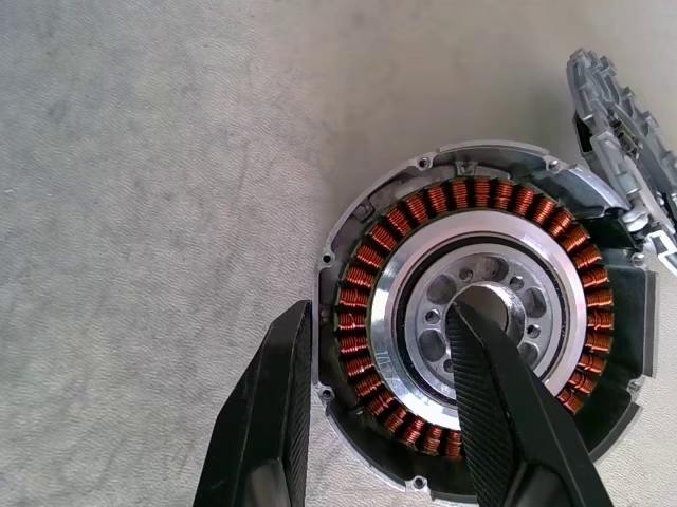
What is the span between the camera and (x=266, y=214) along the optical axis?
12.7cm

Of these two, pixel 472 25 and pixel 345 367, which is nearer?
pixel 345 367

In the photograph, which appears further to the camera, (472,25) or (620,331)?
(472,25)

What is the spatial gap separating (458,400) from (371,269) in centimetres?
3.6

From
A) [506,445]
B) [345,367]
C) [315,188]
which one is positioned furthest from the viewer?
[315,188]

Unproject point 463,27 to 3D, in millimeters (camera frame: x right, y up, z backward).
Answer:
(50, 84, -156)

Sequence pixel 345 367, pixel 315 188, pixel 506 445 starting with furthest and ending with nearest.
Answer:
pixel 315 188
pixel 345 367
pixel 506 445

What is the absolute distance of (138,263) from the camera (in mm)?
117

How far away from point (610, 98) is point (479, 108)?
43mm

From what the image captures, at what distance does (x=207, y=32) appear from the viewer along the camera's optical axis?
13.2cm

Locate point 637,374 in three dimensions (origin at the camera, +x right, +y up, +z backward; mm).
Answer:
(78, -32, -106)

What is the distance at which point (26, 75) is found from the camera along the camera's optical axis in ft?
0.382

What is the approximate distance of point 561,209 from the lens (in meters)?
0.105

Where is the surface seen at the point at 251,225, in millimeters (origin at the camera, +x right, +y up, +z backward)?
(-24, 8, -125)

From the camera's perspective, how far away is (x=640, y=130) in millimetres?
116

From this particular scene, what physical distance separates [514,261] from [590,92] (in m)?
0.058

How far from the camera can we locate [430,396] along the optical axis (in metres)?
0.103

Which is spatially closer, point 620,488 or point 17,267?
point 17,267

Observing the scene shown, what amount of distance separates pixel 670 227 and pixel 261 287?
4.32 inches

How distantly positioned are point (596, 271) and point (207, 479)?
10.3cm

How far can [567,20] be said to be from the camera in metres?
0.169

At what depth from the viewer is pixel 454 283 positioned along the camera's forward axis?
10.4cm

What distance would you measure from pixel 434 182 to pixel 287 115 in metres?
0.054
